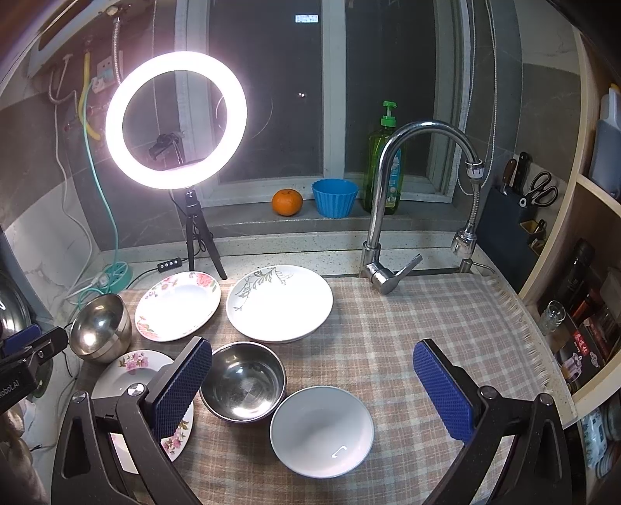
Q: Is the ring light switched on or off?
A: The ring light is switched on.
Q: what's the real distance the grey-leaf plate at <280, 303> to the checked cloth at <388, 330>
Measure in m. Just the number.
A: 0.20
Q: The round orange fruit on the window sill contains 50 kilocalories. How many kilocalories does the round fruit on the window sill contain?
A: The fruit contains 50 kilocalories.
Q: Okay, the tap at <374, 232> versus the white bowl at <322, 431>: which one's closer to the camera?
A: white bowl
Q: How far is the tap at <374, 232> away from the small steel bowl at <245, 381>? Measure in m. Just the number.
A: 0.32
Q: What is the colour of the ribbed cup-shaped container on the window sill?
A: The ribbed container is blue.
Q: What depth does the camera see the grey-leaf plate at <280, 303> at? Measure in m. Just the number.
A: 0.43
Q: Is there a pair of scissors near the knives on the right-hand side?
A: Yes, a pair of scissors is visible near the knives.
